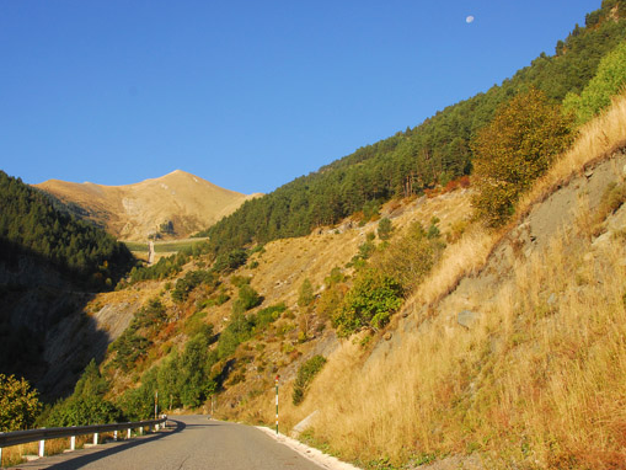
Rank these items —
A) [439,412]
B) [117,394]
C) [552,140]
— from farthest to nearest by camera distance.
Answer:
[117,394] > [552,140] > [439,412]

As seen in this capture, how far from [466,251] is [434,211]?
5237cm

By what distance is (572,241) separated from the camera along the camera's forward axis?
10683mm

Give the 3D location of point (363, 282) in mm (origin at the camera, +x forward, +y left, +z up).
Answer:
(23423, -2599, -2460)

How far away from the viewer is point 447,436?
25.1 feet

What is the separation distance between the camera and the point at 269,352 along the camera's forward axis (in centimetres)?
5482

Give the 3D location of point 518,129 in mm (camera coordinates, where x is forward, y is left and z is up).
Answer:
(18368, -8246, 4226)

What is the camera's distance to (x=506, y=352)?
8.95 metres

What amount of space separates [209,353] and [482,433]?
195ft

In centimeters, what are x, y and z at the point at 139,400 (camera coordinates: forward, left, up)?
(4835, 1889, -1801)

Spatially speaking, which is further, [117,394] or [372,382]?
[117,394]

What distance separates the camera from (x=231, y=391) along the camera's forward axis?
53.1m

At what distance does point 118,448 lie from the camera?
1303 cm

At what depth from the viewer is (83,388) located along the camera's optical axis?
2664 inches

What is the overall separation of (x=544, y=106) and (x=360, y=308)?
40.2 feet

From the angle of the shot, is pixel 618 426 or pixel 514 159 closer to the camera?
pixel 618 426

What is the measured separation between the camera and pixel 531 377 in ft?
23.8

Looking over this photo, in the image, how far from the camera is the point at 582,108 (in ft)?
88.4

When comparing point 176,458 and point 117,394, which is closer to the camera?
point 176,458

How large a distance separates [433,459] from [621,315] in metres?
3.62

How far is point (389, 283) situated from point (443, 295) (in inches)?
297

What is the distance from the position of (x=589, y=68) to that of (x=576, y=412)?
81.2 metres

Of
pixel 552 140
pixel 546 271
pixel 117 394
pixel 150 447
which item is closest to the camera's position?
pixel 546 271
